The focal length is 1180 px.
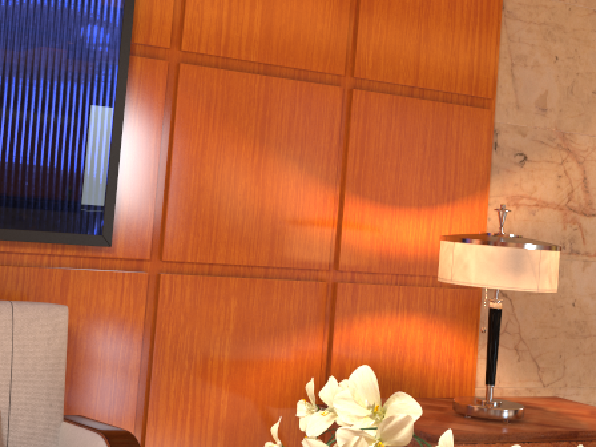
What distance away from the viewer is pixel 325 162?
4.81 m

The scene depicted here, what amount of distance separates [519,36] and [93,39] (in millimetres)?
2128

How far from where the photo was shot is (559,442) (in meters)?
4.35

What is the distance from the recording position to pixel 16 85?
160 inches

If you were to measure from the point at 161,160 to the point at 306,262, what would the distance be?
0.76 meters

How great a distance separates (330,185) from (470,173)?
74 cm

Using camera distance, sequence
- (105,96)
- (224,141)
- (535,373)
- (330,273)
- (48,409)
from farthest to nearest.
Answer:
(535,373) → (330,273) → (224,141) → (105,96) → (48,409)

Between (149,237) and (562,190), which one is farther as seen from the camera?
(562,190)

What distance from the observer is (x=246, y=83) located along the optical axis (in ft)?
15.1

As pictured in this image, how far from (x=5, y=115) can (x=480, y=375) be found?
2.48 metres

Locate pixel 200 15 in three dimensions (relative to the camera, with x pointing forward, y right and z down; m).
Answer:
(4.47, -0.38, -0.80)

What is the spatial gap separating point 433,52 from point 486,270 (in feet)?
3.83

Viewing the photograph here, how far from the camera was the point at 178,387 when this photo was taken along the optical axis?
4518 millimetres

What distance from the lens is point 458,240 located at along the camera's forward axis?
14.5 feet

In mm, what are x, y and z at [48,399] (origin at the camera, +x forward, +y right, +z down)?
(3925, -821, 576)

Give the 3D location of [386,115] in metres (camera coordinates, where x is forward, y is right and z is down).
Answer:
(4.96, 0.37, -0.46)

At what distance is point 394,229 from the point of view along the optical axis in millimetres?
5010

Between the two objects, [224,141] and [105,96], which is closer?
[105,96]

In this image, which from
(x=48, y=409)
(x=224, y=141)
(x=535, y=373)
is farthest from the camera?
(x=535, y=373)

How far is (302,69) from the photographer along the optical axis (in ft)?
15.6

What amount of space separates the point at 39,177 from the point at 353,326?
1.51 metres

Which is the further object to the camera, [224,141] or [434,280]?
[434,280]

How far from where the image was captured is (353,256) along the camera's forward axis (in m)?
4.91
